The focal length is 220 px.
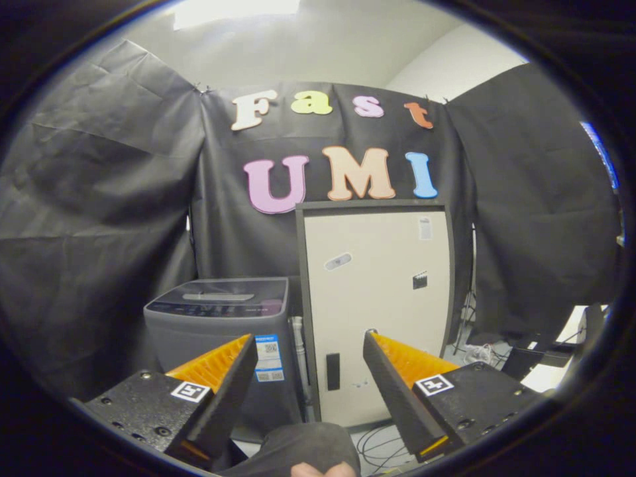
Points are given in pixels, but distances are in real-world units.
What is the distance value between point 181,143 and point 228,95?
0.46 meters

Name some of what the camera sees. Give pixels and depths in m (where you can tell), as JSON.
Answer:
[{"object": "washing machine", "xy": [221, 332]}, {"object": "tall pale cabinet door", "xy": [377, 298], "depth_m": 0.339}, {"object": "blue-and-white label", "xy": [268, 358]}]

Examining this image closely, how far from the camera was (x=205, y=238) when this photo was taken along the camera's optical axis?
782 millimetres

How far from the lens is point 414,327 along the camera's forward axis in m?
0.34

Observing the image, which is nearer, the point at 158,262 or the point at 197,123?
the point at 158,262

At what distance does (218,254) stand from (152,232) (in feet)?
0.97

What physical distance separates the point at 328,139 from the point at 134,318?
3.647 feet

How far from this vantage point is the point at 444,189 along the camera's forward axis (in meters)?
0.96

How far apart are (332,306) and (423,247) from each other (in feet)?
0.66

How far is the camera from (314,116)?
904 millimetres

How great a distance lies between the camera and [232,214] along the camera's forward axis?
32.93 inches

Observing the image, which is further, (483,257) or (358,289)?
(483,257)

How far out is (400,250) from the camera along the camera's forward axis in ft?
1.16

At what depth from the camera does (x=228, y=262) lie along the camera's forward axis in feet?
2.68

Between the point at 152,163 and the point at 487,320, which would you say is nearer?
the point at 152,163

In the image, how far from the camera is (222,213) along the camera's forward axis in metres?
0.82

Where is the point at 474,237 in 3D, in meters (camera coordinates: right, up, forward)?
(0.859, 0.017, 0.968)

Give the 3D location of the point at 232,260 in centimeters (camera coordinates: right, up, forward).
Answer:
(-34.4, -10.0, 82.1)
